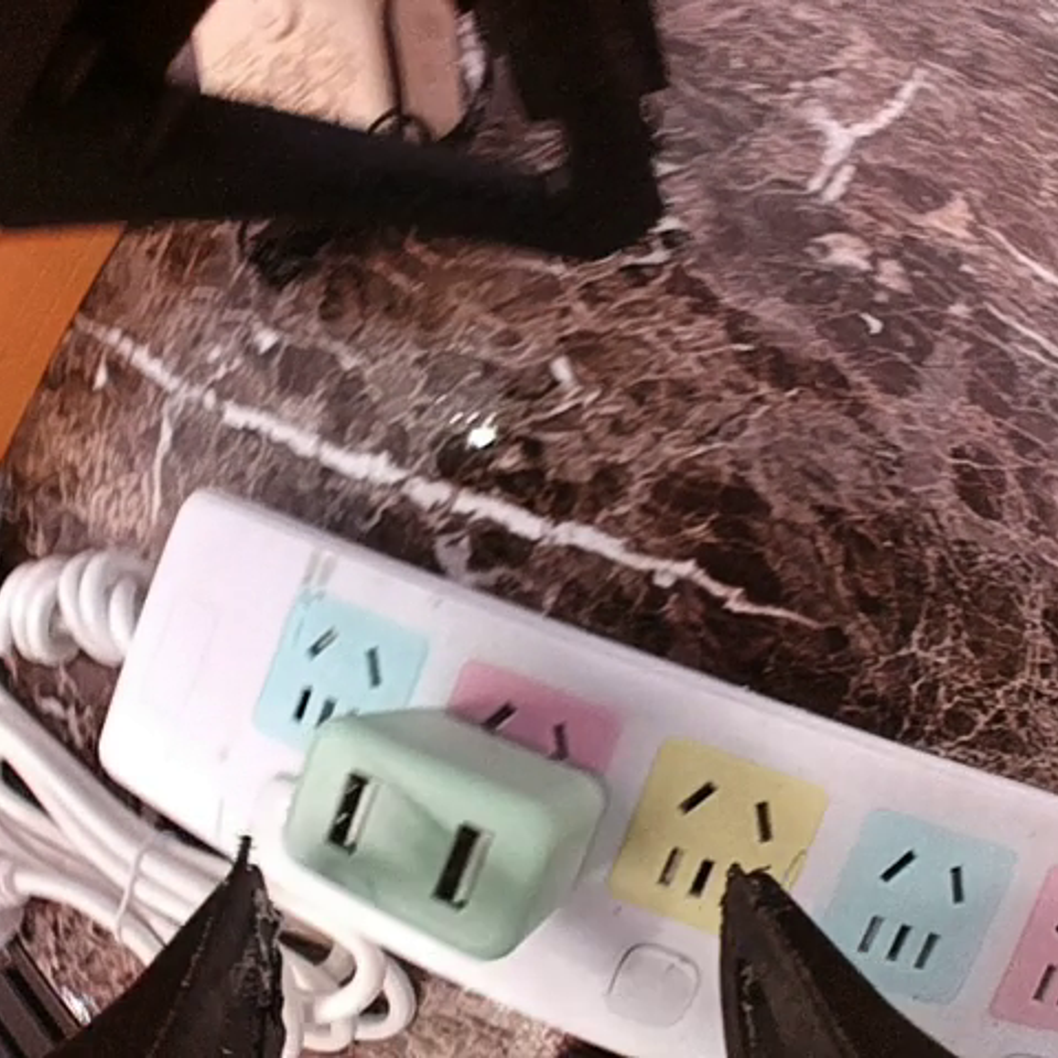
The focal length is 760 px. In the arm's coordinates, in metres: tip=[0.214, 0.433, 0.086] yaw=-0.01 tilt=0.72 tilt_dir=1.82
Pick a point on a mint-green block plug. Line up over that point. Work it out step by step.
Mint-green block plug: pixel (461, 832)
Spot straight below the gripper: (529, 908)
Error right in the picture ≈ -0.009 m
Error up in the picture ≈ 0.011 m
Picture right, in the arm's axes = (cos(yaw), sin(yaw)) = (cos(-0.01), sin(-0.01)) = (1.000, -0.010)
Picture up, in the arm's axes = (-sin(yaw), cos(yaw)) = (0.010, 1.000)
Move = error right × picture right + error up × picture up = -0.009 × (1.000, -0.010) + 0.011 × (0.010, 1.000) = (-0.009, 0.011) m
Target = tip + move = (0.214, 0.433) + (-0.009, 0.011) = (0.205, 0.444) m
Distance to move = √((-0.009)² + 0.011²) = 0.014 m
Already lined up (within 0.02 m)? 0.014 < 0.02, so yes
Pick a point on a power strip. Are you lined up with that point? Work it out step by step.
Power strip: pixel (1034, 924)
Spot straight below the gripper: (529, 908)
Error right in the picture ≈ 0.091 m
Error up in the picture ≈ -0.020 m
Picture right, in the arm's axes = (cos(yaw), sin(yaw)) = (cos(-0.01), sin(-0.01)) = (1.000, -0.010)
Picture up, in the arm's axes = (-sin(yaw), cos(yaw)) = (0.010, 1.000)
Move = error right × picture right + error up × picture up = 0.091 × (1.000, -0.010) + (-0.020) × (0.010, 1.000) = (0.091, -0.021) m
Target = tip + move = (0.214, 0.433) + (0.091, -0.021) = (0.305, 0.412) m
Distance to move = √(0.091² + (-0.021)²) = 0.093 m
Lined up (within 0.02 m)? 0.093 ≥ 0.02, so no
